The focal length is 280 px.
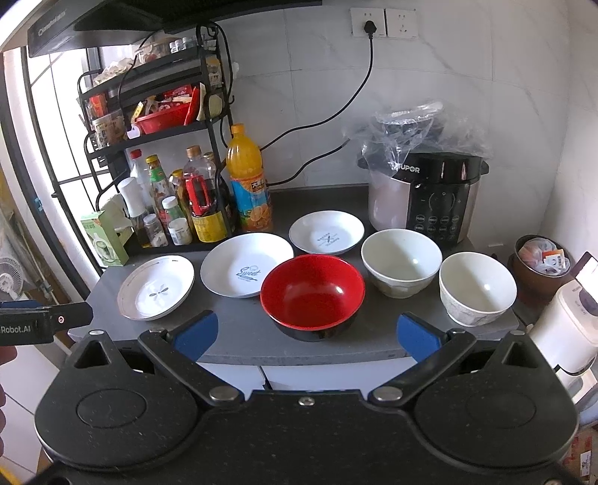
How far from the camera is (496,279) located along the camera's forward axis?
1.465 feet

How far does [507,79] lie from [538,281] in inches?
25.83

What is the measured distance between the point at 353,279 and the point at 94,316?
0.630m

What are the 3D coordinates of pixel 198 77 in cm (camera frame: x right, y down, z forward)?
(-28.5, -45.1, 60.6)

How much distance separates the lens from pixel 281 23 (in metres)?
0.544

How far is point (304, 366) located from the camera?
0.469 m

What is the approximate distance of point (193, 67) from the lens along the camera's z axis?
597mm

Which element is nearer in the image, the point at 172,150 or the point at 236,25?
the point at 236,25

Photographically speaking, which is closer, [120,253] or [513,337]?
[513,337]

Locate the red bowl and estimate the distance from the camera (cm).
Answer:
(312, 293), 52.0 cm

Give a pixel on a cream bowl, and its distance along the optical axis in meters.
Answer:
[400,268], 0.560 meters

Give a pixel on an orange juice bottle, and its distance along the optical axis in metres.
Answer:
(249, 178), 0.621 metres

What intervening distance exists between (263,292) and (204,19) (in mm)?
661

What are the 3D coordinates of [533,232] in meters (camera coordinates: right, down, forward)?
(1.002, -0.055, 0.918)

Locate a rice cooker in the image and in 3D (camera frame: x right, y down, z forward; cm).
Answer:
(422, 197), at (23.0, -9.3, 50.4)

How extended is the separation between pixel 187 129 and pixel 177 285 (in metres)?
0.358

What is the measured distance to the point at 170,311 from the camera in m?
0.510

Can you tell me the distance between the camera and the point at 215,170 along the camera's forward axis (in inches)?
24.82

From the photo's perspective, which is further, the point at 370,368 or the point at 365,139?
the point at 365,139

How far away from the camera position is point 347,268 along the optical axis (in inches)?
19.33

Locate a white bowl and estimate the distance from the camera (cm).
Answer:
(477, 293), 47.1 cm

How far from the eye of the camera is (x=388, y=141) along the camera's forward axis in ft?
1.603

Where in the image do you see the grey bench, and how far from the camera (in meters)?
(242, 335), 0.483 meters
